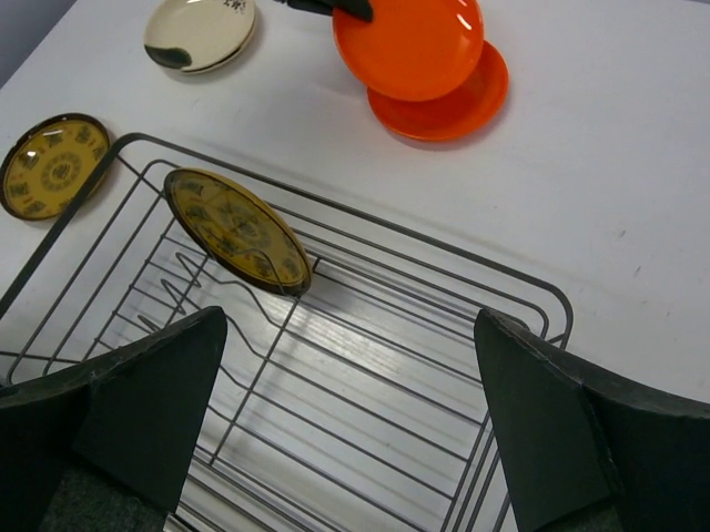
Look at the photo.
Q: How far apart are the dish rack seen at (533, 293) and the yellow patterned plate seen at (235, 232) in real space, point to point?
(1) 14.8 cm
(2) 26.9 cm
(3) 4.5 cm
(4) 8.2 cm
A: 2
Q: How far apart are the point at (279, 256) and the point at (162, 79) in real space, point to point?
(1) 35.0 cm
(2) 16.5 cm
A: 1
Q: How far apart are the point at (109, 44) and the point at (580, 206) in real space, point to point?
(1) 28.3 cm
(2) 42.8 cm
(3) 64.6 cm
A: 3
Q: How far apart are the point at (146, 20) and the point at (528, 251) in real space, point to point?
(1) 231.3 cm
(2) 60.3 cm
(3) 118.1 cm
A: 2
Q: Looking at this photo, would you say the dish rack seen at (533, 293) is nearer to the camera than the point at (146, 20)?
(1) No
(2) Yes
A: 2
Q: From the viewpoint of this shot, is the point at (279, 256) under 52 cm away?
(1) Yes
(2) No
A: 1
